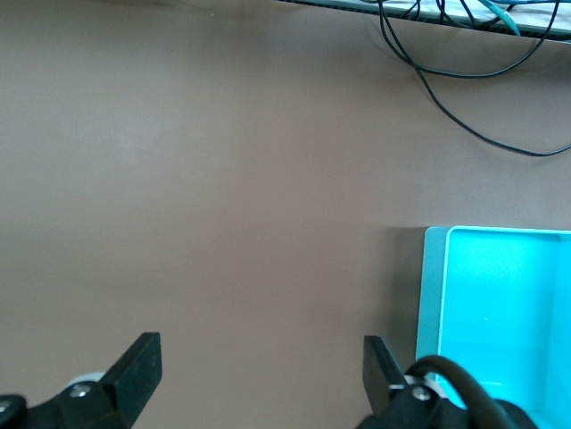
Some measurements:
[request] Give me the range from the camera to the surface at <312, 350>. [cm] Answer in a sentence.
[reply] The camera is 57.2 cm from the surface at <312, 350>.
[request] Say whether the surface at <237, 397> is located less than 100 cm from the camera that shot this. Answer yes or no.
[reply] yes
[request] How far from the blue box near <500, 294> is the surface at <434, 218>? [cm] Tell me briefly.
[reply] Roughly 16.8 cm.
